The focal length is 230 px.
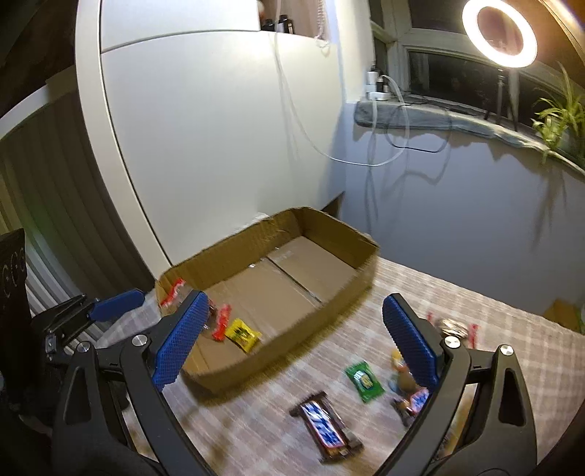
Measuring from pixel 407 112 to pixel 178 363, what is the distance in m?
0.688

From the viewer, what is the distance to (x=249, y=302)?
0.957 feet

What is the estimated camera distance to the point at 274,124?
451 millimetres

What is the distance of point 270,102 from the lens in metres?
0.419

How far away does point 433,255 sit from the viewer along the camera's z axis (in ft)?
2.232

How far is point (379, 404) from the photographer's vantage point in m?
0.168

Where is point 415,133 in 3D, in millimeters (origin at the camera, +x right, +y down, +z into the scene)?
(348, -281, 532)

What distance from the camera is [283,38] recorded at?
0.368 m

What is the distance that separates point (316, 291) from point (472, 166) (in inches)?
21.89

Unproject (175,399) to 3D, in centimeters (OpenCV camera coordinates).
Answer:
(-13.6, 19.2, 17.7)

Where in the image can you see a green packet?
(364, 379)

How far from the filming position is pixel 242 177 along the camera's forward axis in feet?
1.430

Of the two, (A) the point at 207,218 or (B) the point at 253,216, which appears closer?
(A) the point at 207,218

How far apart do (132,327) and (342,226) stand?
1.176ft

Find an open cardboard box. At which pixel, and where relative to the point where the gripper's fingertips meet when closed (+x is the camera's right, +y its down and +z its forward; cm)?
[351, 289], offset (6.4, 2.9, 11.4)

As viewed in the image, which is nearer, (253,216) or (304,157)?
(253,216)

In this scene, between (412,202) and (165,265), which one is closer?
(165,265)

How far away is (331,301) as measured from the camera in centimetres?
21.9

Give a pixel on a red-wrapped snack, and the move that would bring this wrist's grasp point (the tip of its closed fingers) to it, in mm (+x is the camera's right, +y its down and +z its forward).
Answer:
(453, 328), offset (175, 69, 56)

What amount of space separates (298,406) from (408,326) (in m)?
0.171

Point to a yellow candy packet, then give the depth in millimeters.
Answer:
[243,334], 238 millimeters
